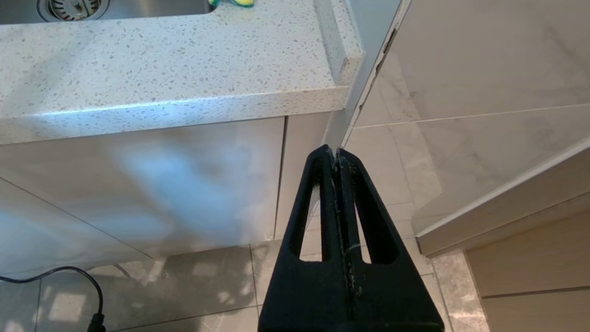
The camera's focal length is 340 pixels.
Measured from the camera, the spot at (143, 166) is 18 in away.
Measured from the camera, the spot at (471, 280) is 42 in away.
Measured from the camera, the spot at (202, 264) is 40 in away.
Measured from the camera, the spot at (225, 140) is 16 in away.
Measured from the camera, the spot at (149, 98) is 12 in away.
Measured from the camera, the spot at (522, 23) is 10 in away.
